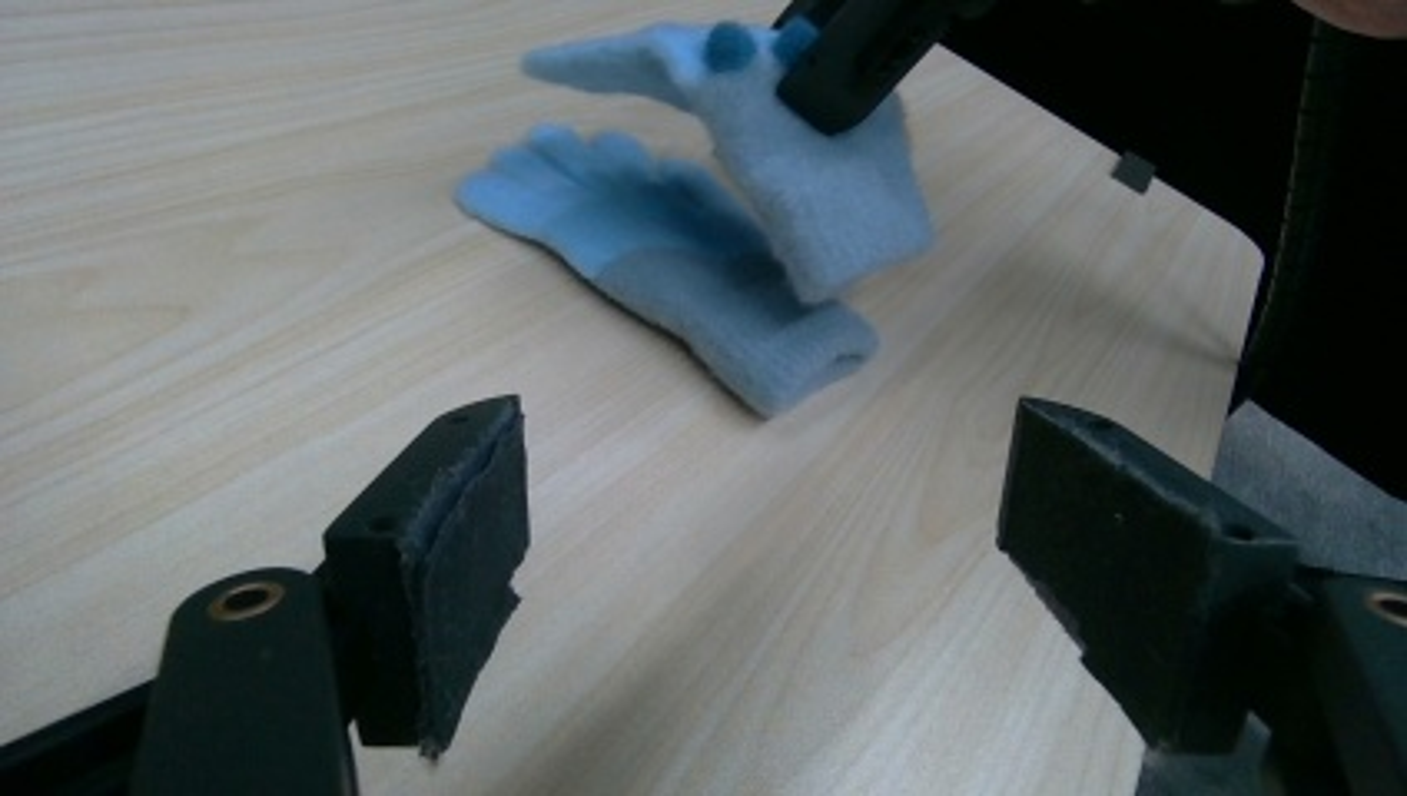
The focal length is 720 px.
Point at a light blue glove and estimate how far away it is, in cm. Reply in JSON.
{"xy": [632, 213], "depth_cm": 22.8}
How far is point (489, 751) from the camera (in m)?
0.130
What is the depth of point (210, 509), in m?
0.142
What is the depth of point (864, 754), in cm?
15.1
